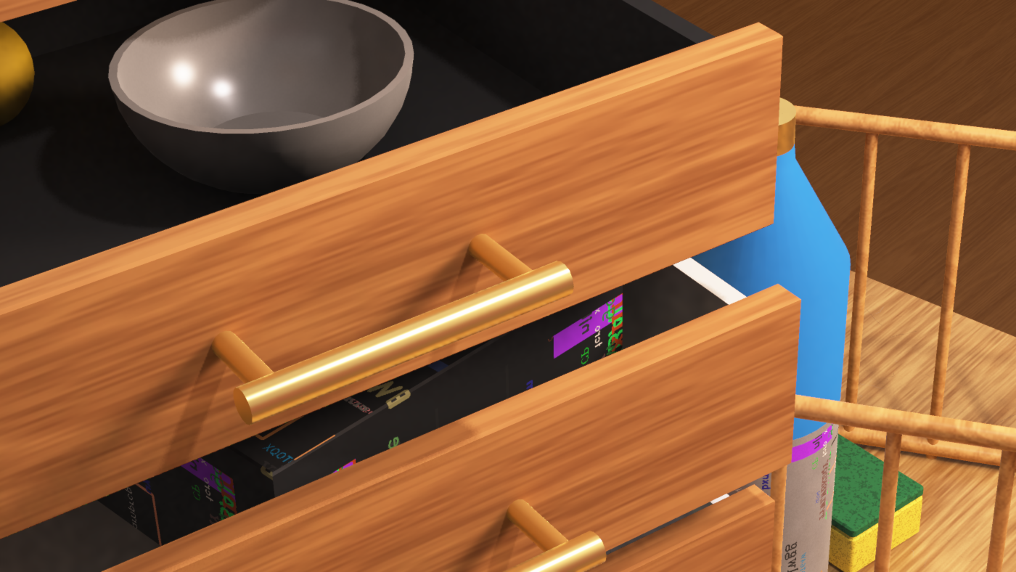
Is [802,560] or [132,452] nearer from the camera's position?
[132,452]

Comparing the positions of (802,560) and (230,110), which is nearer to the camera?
(230,110)

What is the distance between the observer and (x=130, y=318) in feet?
1.886

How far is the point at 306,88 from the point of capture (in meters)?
0.777

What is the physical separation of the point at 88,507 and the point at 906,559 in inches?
22.07

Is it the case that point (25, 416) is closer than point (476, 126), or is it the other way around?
point (25, 416)

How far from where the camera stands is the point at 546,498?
68.4 centimetres

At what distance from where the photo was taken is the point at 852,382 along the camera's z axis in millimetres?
1215

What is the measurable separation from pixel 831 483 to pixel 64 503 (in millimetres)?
532

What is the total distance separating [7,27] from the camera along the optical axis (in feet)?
2.512

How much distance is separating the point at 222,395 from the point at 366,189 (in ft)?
0.240

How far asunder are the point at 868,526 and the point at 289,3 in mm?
509

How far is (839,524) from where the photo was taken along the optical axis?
1.132m

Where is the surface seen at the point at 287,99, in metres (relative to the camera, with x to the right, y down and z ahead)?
(-0.082, -0.069, 0.777)

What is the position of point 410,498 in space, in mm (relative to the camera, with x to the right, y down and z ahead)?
(-30, 66, 647)

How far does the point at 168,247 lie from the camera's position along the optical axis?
574 mm

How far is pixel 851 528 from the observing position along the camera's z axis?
1127mm
